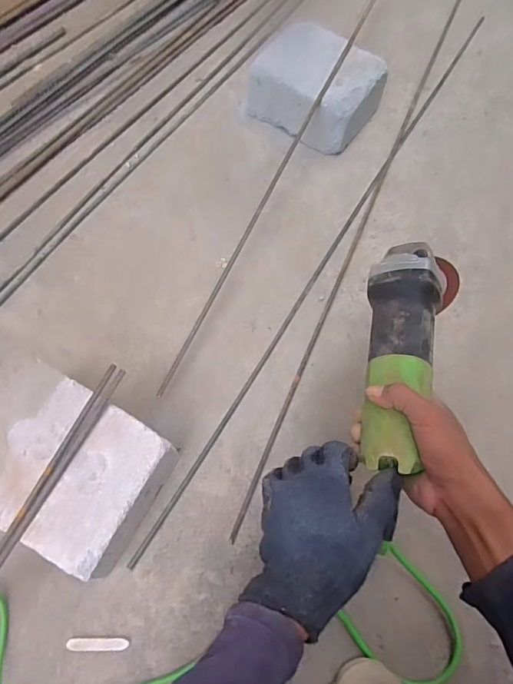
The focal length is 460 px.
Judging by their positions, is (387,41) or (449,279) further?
(387,41)

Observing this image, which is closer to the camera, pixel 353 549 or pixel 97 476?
pixel 353 549

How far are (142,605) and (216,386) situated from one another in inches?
10.88

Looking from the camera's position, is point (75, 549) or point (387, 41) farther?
point (387, 41)

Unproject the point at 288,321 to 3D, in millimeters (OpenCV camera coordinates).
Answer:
(48, -30, 689)

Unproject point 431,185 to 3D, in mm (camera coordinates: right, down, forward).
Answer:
(310, -276, 815)

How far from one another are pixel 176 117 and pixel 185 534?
728 mm

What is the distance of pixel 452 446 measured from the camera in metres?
0.37

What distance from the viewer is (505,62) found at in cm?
99.5

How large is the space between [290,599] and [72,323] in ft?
1.65

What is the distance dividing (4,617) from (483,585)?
1.646 feet

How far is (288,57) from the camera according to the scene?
0.78 m

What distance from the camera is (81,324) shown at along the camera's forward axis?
671mm

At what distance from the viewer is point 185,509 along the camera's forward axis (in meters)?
0.57

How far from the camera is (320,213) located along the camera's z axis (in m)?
0.78

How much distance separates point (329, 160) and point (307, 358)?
39.5cm

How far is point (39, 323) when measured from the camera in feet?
2.21

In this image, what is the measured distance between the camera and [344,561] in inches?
13.31

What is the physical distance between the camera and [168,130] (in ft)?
2.80

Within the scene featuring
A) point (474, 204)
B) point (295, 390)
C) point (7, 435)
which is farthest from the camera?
point (474, 204)

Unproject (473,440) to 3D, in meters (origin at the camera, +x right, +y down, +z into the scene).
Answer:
(0.296, 0.135, 0.629)

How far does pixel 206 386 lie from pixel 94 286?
0.23 meters

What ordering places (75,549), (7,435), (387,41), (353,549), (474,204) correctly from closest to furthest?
1. (353,549)
2. (75,549)
3. (7,435)
4. (474,204)
5. (387,41)
